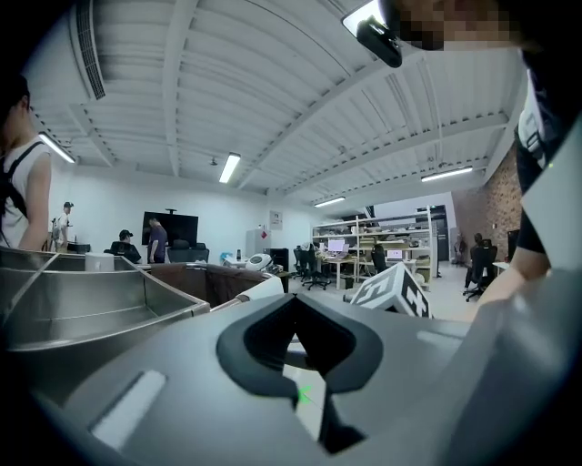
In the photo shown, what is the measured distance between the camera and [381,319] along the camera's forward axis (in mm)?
59
